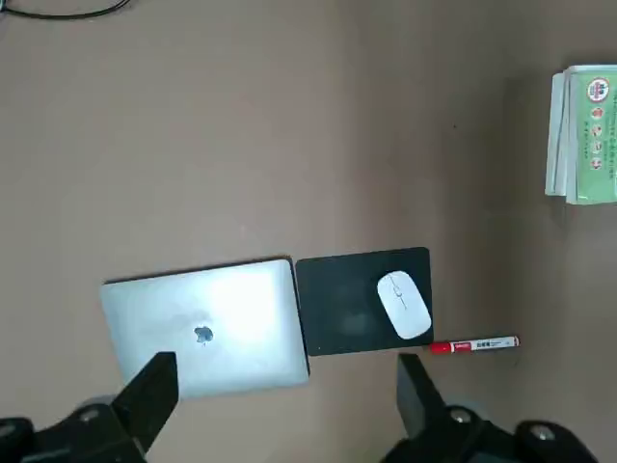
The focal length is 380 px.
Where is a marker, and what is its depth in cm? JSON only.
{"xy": [511, 341], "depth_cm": 59.4}
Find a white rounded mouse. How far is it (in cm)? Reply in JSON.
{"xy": [399, 294], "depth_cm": 56.6}
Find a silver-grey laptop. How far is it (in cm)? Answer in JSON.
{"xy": [228, 320], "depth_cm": 58.9}
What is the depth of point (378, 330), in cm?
59.5
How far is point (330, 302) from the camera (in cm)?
58.8
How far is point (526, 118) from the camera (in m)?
0.541
